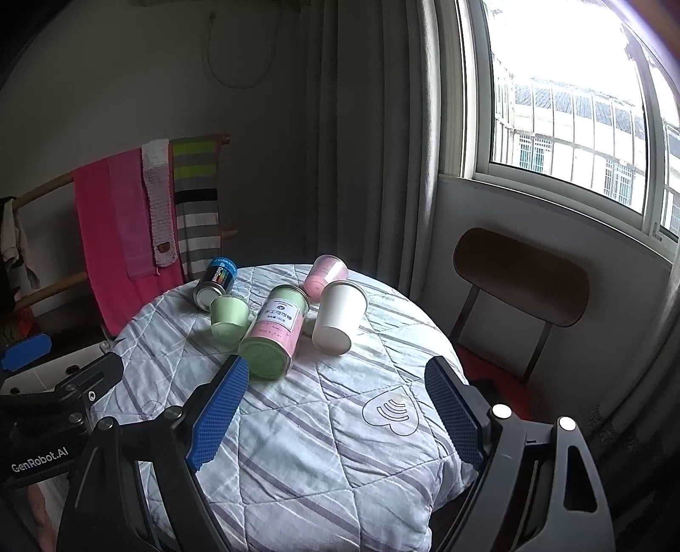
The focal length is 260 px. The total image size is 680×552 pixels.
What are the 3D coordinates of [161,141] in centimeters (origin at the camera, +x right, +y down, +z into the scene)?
(-73.4, -63.0, 79.0)

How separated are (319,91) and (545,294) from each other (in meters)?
1.236

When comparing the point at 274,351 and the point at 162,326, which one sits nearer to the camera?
the point at 274,351

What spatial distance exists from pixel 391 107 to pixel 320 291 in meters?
0.721

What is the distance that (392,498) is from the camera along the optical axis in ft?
0.567

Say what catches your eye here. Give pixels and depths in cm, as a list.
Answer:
- pink-and-green can [274,331]: 28.8 cm
- pink cup [325,274]: 45.2 cm
- brown chair [523,276]: 59.0 cm
- white paper cup [340,316]: 33.4 cm
- blue-black can [214,280]: 41.0 cm
- green cup [228,319]: 33.8 cm

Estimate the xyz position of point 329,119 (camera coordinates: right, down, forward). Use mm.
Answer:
(-26, -781, 1016)

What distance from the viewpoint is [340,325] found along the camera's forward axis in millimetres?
323

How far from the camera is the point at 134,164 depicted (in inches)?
29.78

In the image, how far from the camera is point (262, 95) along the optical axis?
1.170 meters

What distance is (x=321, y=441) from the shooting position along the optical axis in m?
0.225

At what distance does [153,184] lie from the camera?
83.4 centimetres

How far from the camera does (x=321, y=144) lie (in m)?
1.082

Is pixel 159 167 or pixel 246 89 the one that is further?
pixel 246 89

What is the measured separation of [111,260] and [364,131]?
1.198 m

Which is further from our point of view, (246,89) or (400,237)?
(246,89)

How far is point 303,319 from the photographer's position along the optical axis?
14.20 inches

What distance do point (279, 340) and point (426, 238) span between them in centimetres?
72.0
